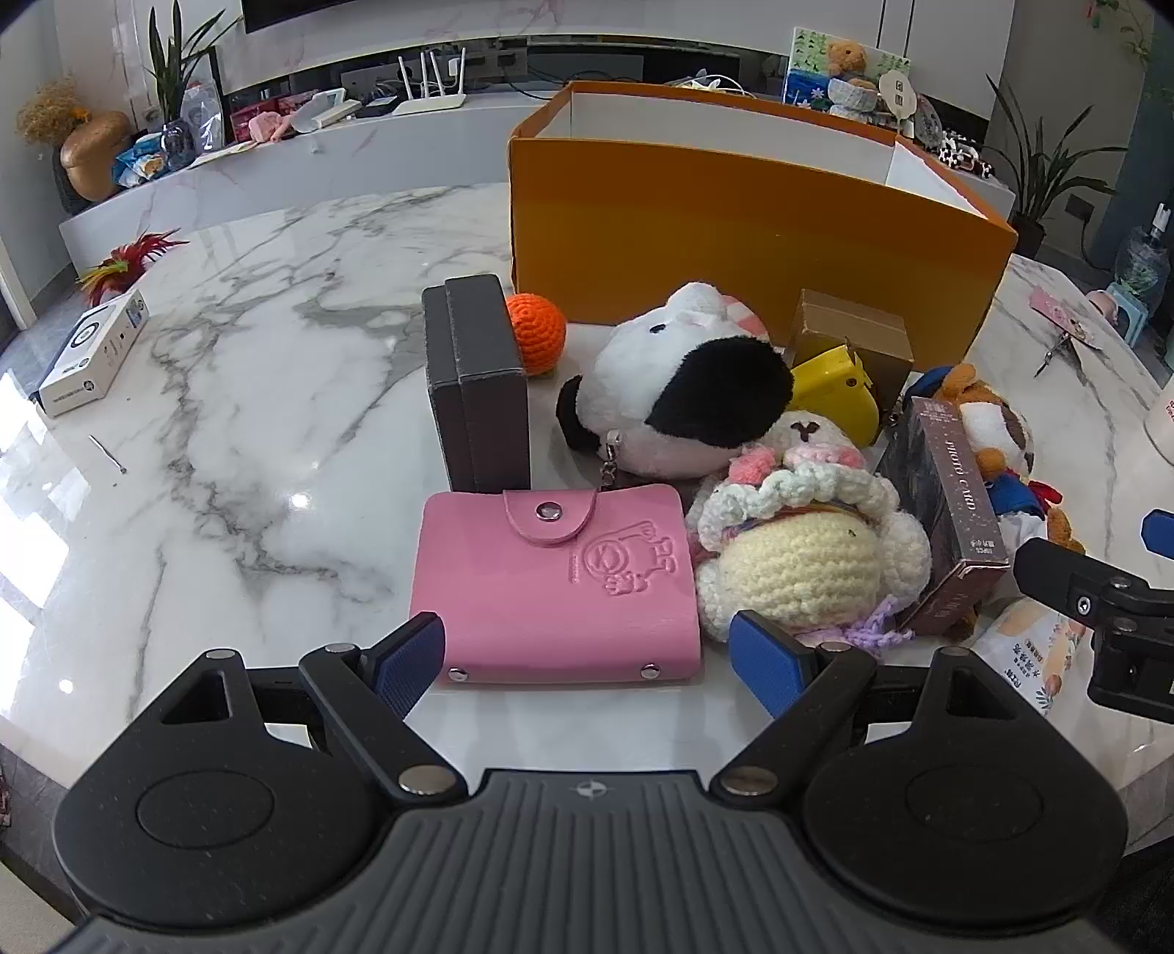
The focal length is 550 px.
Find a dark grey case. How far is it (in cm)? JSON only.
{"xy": [478, 381], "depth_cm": 17.7}
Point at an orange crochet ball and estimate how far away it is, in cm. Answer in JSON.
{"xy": [539, 326], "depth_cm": 25.2}
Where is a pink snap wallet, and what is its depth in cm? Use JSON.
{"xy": [557, 587], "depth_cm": 18.6}
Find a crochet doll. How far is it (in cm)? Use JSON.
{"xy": [800, 544], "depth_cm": 15.5}
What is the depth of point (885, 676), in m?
0.088
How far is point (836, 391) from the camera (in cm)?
21.9
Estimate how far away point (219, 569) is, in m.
0.208
